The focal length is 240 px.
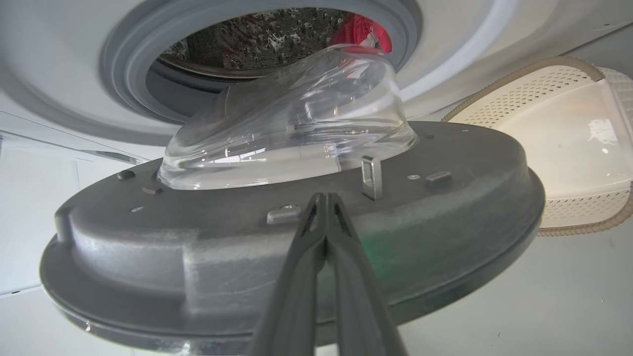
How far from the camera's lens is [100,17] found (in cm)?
14.4

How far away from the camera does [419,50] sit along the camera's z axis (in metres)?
0.242

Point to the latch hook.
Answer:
(371,176)

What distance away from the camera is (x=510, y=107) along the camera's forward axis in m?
0.334

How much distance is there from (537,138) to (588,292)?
257 millimetres

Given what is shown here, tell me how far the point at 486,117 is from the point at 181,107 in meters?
0.441

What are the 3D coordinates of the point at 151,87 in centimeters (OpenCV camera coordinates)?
(-17.8, -11.8, 26.0)

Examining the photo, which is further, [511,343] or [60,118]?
[511,343]

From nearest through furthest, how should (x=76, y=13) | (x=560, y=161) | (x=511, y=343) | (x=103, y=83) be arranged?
(x=76, y=13) < (x=103, y=83) < (x=560, y=161) < (x=511, y=343)

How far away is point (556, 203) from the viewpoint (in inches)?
15.27

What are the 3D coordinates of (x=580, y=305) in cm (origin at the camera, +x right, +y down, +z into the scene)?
(42.2, 17.5, 36.6)

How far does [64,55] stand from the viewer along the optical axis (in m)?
0.173

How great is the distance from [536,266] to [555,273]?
0.031m

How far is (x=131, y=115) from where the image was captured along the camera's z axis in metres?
0.283

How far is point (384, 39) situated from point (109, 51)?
9.13 inches

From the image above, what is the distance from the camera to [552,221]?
387 millimetres

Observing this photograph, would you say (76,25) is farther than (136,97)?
No

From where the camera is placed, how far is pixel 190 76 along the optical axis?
1.046 ft
